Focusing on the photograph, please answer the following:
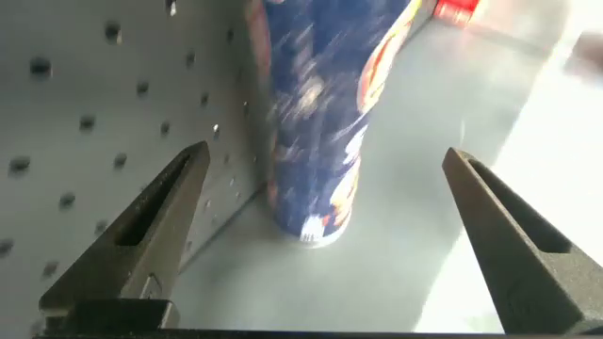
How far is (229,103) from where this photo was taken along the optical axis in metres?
0.163

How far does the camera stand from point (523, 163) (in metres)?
0.296

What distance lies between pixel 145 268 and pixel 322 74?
88 mm

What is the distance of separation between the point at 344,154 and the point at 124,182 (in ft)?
0.331

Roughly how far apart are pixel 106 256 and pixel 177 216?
0.026 meters

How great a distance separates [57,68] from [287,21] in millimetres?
73

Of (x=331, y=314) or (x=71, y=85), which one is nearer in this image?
(x=71, y=85)

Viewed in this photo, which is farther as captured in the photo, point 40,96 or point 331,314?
point 331,314

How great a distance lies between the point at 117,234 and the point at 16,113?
4.9 centimetres

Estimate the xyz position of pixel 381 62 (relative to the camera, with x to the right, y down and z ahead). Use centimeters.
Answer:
(3.0, -4.3, 12.0)

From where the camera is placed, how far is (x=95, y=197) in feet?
0.404

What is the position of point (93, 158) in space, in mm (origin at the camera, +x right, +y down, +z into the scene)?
(-78, -6, 115)

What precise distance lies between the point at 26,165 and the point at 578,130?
17.66 inches

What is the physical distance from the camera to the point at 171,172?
0.102 meters

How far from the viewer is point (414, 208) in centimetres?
25.3

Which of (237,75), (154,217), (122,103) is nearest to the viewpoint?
(154,217)

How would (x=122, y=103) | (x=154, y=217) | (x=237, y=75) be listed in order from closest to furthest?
(x=154, y=217), (x=122, y=103), (x=237, y=75)

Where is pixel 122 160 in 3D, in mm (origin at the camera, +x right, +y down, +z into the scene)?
(-73, -6, 126)

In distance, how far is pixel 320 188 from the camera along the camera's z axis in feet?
0.570

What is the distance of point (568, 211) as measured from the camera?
10.47 inches

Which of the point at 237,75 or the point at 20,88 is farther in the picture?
the point at 237,75

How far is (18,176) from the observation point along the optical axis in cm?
9.7

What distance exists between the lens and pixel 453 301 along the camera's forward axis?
21.0 centimetres
